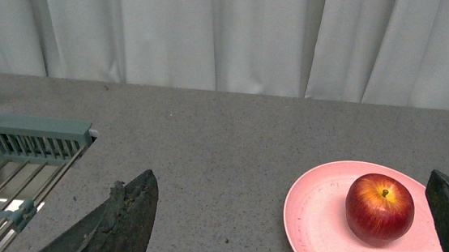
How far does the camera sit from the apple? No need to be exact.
15 inches.
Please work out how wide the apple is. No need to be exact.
3 inches.
